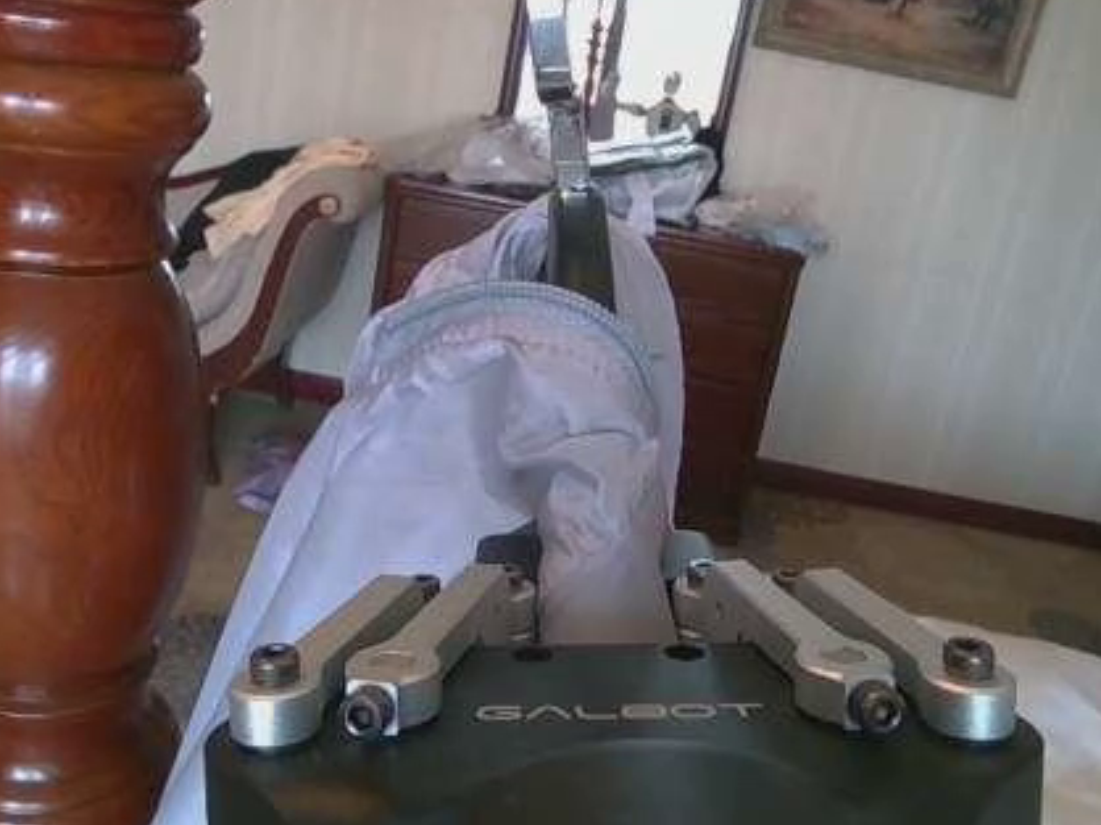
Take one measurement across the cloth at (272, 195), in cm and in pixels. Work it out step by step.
Physical span ≈ 49.0 cm
Opposite edges: (205, 234), (362, 143)
Span in the image = √((362 - 205)² + (234 - 143)²) = 181 px
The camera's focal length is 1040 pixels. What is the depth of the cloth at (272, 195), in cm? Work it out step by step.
Depth = focal length × physical span / span in the image = 1040 × 49.0 / 181 = 281.5 cm
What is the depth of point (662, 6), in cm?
315.1
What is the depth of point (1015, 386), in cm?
340.0
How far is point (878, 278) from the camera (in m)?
3.349
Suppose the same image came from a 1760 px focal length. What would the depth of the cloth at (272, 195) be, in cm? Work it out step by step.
Depth = focal length × physical span / span in the image = 1760 × 49.0 / 181 = 476.5 cm
